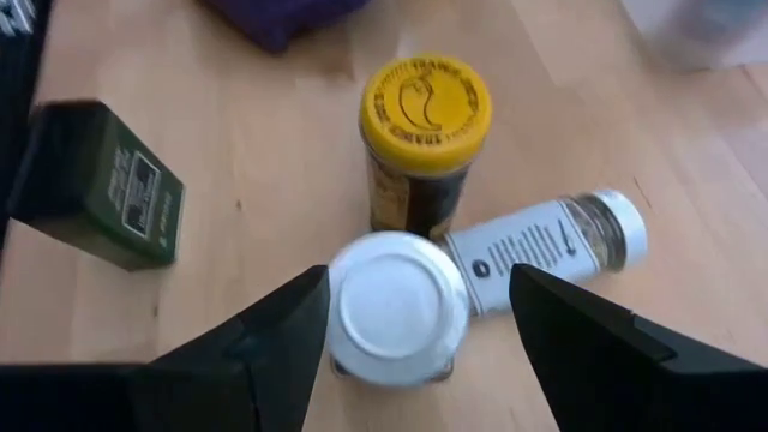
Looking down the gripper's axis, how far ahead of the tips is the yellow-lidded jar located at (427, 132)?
4.3 centimeters
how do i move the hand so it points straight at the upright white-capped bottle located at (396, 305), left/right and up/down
0.7 centimeters left, 1.1 centimeters down
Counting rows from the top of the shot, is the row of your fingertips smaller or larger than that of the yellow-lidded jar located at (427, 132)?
larger
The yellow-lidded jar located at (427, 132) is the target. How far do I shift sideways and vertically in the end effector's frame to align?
0.5 centimeters right, 3.4 centimeters up
